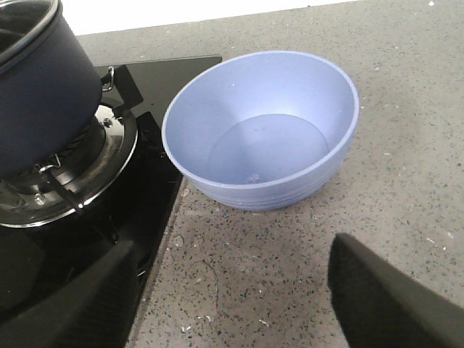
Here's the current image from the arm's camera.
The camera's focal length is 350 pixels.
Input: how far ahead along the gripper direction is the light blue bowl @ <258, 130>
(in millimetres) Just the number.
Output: 216
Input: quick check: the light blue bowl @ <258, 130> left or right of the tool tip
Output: right
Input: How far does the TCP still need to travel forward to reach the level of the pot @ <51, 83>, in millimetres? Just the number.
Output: 179
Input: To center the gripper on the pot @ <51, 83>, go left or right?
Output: left
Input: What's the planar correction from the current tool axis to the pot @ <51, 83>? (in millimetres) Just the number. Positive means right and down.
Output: -137, -34
